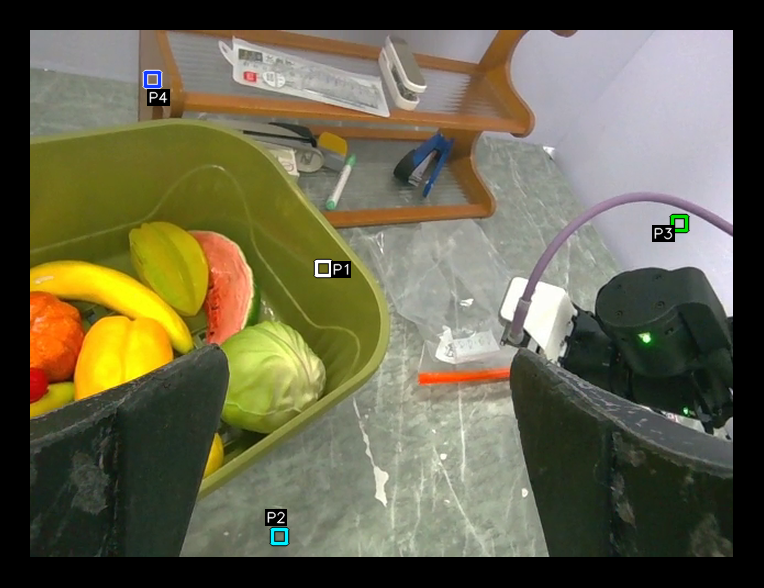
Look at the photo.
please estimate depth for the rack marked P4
approximately 47.0 cm

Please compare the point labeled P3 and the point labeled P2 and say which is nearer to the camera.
the point labeled P2

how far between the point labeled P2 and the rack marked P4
approximately 45.2 cm

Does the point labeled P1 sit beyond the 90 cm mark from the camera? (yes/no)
no

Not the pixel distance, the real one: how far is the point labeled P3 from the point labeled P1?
approximately 72.0 cm

